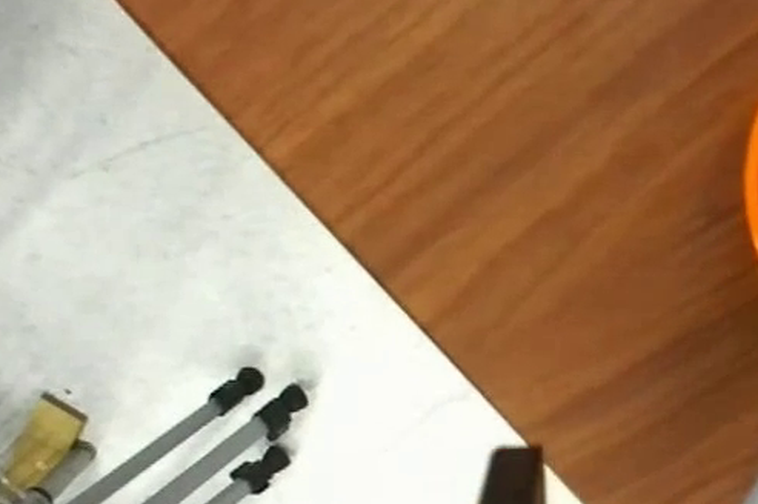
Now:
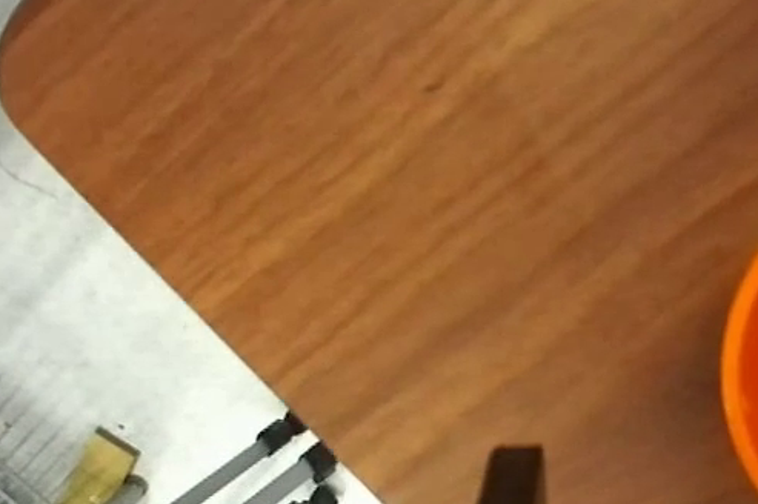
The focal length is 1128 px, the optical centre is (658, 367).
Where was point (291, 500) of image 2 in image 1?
[244, 459]
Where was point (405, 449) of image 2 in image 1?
[453, 282]
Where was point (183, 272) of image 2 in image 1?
[260, 124]
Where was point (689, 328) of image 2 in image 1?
[706, 160]
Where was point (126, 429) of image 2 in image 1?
[73, 394]
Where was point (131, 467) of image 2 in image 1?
[78, 433]
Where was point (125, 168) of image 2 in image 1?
[211, 28]
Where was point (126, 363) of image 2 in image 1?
[73, 326]
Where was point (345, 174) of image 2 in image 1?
[410, 29]
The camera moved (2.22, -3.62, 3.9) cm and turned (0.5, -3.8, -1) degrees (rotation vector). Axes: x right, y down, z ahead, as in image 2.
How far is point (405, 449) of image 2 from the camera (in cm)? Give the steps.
Same point in image 1: (453, 282)
Lens distortion: small
With the camera's turn undone = (453, 282) rotated by (-0.5, 3.8, 1) degrees = (531, 290)
Shift in y = 290 - 449 = -159 px
Pixels from centre = 290 - 367 = -77 px
Depth = (focal length * move down - pixels from centre * move ahead) / shift = (1128 * (-3.62) - (-77) * 3.9) / (-159) = (-4083.36 - (-300.3)) / (-159) = -3783.06 / (-159) = 23.8 cm
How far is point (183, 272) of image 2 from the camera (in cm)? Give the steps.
Same point in image 1: (260, 124)
Lens distortion: small
With the camera's turn undone = (260, 124) rotated by (-0.5, 3.8, 1) degrees = (347, 133)
Shift in x = 347 - 183 = 164 px
Pixels from centre = 347 - 658 = -311 px
Depth = (focal length * move right - pixels from centre * move ahead) / shift = (1128 * 2.22 - (-311) * 3.9) / 164 = (2504.16 - (-1212.9)) / 164 = 3717.06 / 164 = 22.7 cm
